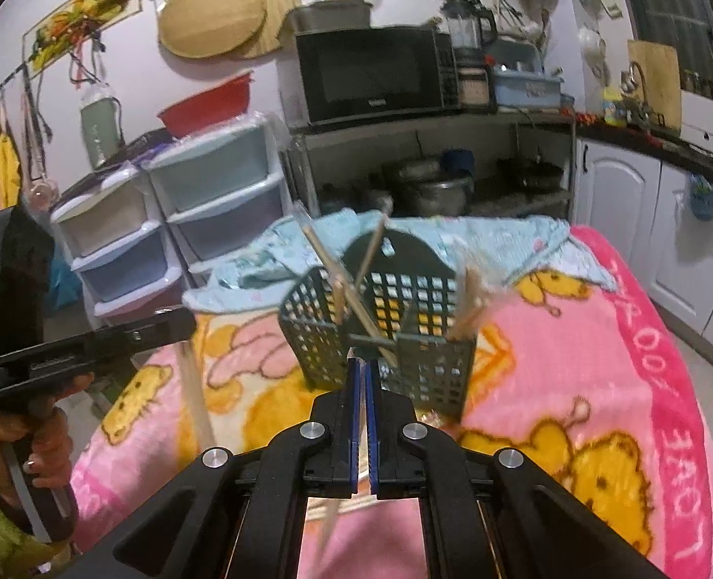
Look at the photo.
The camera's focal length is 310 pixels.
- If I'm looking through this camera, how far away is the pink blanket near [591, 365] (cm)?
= 27.3
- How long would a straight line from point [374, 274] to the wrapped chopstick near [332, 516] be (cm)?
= 23.0
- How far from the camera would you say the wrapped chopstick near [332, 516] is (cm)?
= 21.0
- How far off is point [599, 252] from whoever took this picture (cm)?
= 44.4
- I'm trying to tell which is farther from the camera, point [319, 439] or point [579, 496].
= point [579, 496]
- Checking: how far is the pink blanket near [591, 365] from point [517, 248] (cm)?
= 24.9
